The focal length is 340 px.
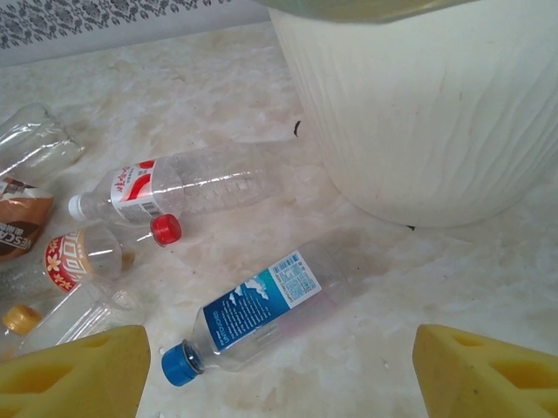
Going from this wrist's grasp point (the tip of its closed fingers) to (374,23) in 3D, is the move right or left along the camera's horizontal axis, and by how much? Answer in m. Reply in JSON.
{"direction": "right", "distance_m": 0.040}

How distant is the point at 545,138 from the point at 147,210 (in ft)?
1.102

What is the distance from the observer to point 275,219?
0.361 metres

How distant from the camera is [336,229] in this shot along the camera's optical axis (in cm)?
33.7

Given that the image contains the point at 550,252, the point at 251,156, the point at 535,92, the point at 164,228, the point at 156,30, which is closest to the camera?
the point at 535,92

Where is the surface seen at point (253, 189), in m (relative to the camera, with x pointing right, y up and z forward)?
(-0.028, 0.025, 0.376)

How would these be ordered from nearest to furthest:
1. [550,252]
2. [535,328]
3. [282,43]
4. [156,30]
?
[282,43] → [535,328] → [550,252] → [156,30]

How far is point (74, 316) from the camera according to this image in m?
0.300

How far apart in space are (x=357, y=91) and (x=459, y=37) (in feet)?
0.189

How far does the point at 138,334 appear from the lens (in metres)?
0.088

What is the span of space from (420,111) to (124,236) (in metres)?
0.339

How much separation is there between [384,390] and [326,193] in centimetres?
18.8

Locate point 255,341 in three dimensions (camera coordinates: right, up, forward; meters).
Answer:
(-0.018, -0.098, 0.260)

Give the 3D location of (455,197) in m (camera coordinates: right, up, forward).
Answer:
(0.133, 0.012, 0.258)

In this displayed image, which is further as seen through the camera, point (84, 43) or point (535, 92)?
point (84, 43)

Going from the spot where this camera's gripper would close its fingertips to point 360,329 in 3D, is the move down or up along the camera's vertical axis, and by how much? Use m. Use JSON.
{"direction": "down", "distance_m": 0.062}

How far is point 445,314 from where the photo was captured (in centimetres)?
27.4

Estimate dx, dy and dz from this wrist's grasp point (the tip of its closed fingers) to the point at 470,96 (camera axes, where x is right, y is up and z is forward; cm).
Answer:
(9.4, 9.3, 7.4)

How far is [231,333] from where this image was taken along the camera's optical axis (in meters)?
0.254

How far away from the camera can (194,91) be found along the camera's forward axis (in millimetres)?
507

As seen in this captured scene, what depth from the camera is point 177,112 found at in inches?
19.39

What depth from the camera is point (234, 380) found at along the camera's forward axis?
0.291 meters

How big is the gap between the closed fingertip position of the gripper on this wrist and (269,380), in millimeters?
217

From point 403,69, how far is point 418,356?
0.424 ft

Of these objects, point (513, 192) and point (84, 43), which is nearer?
point (513, 192)

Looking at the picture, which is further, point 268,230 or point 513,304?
point 268,230

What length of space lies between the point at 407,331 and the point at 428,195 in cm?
11.1
